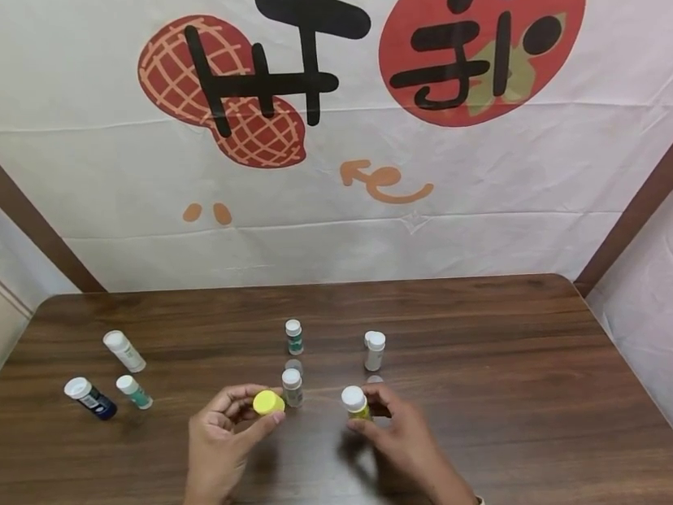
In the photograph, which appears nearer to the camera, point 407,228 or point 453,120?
point 453,120

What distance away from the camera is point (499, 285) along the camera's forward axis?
0.766 meters

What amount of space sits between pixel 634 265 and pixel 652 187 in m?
0.169

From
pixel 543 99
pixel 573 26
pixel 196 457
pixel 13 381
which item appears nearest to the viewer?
pixel 196 457

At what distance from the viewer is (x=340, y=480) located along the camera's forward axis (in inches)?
19.96

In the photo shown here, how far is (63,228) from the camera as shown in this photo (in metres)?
0.577

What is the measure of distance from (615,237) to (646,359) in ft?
0.769

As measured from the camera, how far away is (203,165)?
53.0cm

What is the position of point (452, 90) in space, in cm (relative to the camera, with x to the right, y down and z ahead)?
(14.5, -22.6, 49.2)

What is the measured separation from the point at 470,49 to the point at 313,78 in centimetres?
18.6

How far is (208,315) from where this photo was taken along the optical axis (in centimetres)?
69.2

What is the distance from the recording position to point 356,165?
564mm

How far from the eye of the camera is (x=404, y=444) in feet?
1.304

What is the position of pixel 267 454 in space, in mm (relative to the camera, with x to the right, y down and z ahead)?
(-93, 306, 528)

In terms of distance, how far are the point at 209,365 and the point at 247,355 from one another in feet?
0.198

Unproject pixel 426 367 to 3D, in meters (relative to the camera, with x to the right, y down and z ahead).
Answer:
(0.145, 0.207, 0.627)

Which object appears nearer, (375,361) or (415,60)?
(415,60)

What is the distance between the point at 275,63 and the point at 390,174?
0.227 metres

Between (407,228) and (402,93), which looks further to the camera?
(407,228)

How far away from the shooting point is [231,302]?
0.717 meters

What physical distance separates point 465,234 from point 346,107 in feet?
1.100

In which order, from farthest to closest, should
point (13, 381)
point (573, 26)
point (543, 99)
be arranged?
point (13, 381) → point (543, 99) → point (573, 26)

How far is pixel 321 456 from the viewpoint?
52.5 centimetres
